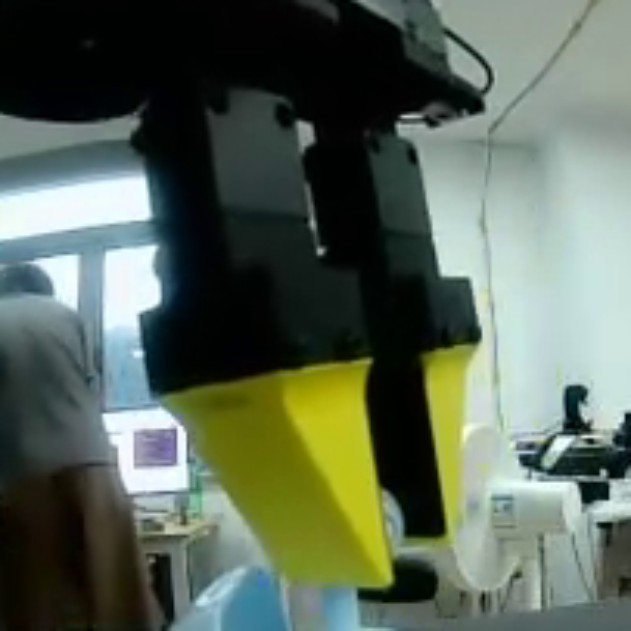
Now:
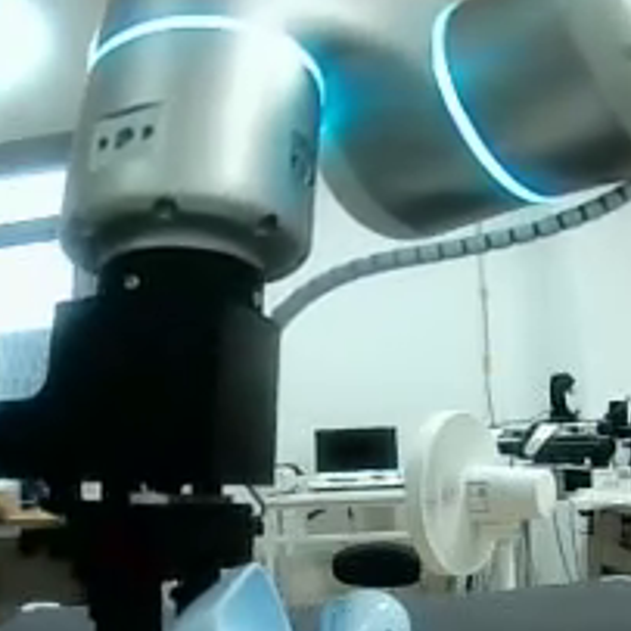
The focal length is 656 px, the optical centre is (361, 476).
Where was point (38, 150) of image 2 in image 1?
[44, 165]
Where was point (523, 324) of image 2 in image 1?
[533, 337]
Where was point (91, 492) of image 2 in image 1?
moved
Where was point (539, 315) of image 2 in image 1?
[548, 327]
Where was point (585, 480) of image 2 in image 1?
[603, 491]
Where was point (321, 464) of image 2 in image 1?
hidden
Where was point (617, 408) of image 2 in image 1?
out of view
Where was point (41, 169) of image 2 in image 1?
[47, 184]
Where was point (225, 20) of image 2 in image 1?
hidden
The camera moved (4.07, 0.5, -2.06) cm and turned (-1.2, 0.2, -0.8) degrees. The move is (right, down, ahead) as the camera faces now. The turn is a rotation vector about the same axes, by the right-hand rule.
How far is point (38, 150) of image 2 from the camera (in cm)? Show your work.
In image 1: (44, 165)
Lens distortion: too large to triangulate
Depth by eye: about 266.2 cm
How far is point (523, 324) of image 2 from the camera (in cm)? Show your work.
In image 1: (533, 337)
Lens distortion: too large to triangulate
Depth by eye: about 287.2 cm
